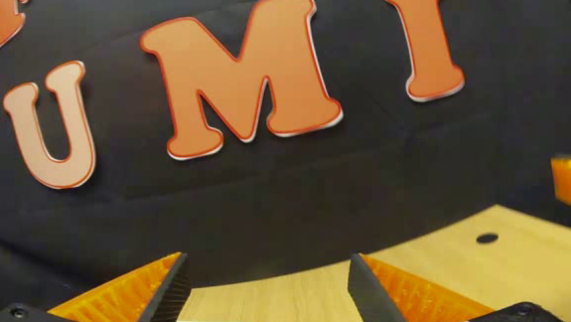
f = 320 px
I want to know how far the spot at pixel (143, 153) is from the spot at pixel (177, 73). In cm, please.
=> 17.4 cm
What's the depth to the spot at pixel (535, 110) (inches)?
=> 23.0 in
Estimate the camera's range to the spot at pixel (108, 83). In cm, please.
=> 48.9 cm
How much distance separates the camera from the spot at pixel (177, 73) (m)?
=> 0.480 m
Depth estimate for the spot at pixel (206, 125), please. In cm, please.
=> 50.6 cm
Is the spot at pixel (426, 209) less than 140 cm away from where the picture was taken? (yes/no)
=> yes
